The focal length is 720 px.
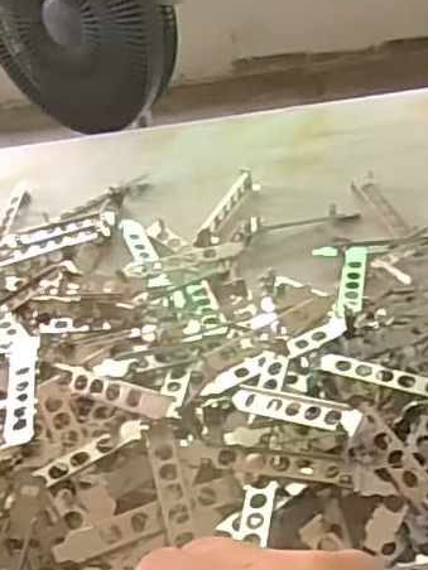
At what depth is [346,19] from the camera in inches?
97.35

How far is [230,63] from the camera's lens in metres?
2.46

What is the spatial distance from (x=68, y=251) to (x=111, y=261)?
0.04 meters

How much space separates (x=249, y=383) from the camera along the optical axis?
0.52 metres

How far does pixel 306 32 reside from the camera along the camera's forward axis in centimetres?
248.6

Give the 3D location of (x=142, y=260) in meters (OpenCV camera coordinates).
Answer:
(-0.066, -0.022, 0.664)

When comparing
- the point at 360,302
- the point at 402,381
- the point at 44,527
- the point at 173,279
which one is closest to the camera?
the point at 44,527

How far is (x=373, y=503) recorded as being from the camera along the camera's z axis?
44.6 centimetres

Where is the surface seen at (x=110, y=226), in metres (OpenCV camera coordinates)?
(-0.101, -0.056, 0.710)

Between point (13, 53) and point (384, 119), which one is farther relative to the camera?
point (13, 53)

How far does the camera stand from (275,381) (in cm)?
50.9

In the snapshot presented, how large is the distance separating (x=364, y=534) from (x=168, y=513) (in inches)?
4.89

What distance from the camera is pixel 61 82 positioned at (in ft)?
3.56

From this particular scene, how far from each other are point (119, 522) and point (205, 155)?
47.8 centimetres

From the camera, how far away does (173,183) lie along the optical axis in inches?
30.46

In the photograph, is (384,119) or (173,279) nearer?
(173,279)

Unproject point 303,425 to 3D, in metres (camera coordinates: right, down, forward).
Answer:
(0.059, 0.094, 0.473)

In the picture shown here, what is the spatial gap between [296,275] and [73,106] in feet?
1.92

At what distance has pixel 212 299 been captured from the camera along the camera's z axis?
61.8 centimetres

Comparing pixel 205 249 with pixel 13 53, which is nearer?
pixel 205 249

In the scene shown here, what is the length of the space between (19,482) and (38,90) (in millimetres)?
849

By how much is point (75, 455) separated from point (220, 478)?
96 millimetres

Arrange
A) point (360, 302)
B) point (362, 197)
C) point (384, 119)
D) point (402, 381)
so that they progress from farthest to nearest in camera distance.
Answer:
point (384, 119) > point (362, 197) > point (360, 302) > point (402, 381)
